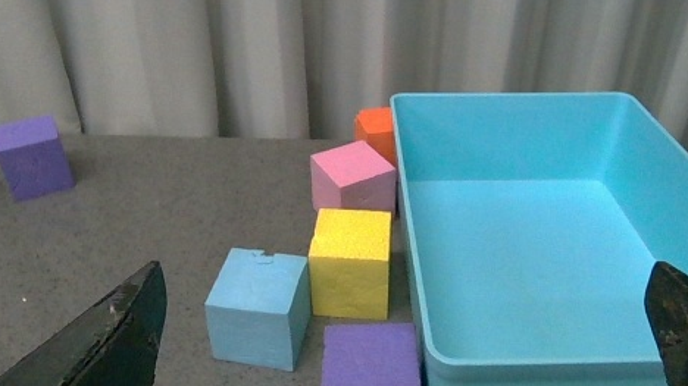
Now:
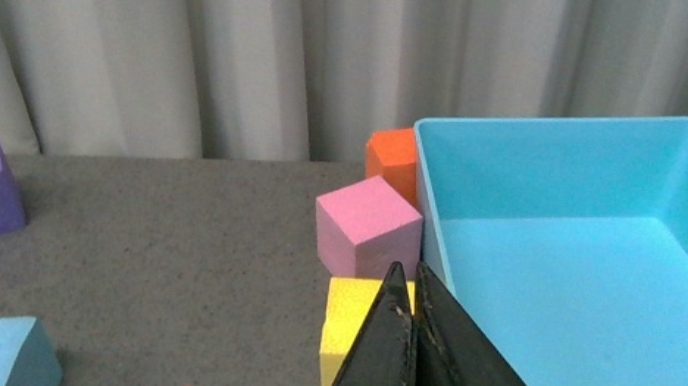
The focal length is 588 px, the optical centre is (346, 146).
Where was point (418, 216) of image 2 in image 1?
[392, 168]
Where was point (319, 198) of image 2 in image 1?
[313, 156]
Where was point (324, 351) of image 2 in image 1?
[311, 254]
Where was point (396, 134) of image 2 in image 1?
[379, 111]
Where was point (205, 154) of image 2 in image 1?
[220, 134]
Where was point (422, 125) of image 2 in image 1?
[397, 99]
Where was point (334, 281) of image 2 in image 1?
[322, 210]
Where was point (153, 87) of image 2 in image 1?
[178, 74]
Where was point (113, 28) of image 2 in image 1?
[147, 25]
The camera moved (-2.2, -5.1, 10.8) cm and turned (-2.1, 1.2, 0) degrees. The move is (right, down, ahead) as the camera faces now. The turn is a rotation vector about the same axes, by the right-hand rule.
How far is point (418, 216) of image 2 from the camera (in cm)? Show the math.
Match in image 1: (392, 168)
Lens distortion: small
With the camera's turn undone = (392, 168) rotated by (2.1, -1.2, 0) degrees = (380, 146)
Parallax in y = 146 − 216 = -70 px
Pixels from centre = 146 − 146 = 0 px
Depth = (focal length × move down − pixels from centre × move ahead) ÷ parallax = (588 × (-5.1) − 0 × 10.8) ÷ (-70) = (-2998.8 − 0) ÷ (-70) = -2998.8 ÷ (-70) = 42.8 cm
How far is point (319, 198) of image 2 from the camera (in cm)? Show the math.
Match in image 1: (313, 156)
Lens distortion: small
With the camera's turn undone = (313, 156) rotated by (2.1, -1.2, 0) degrees = (301, 134)
Parallax in y = 134 − 198 = -64 px
Pixels from centre = 134 − 146 = -12 px
Depth = (focal length × move down − pixels from centre × move ahead) ÷ parallax = (588 × (-5.1) − (-12) × 10.8) ÷ (-64) = (-2998.8 − (-129.6)) ÷ (-64) = -2869.2 ÷ (-64) = 44.8 cm
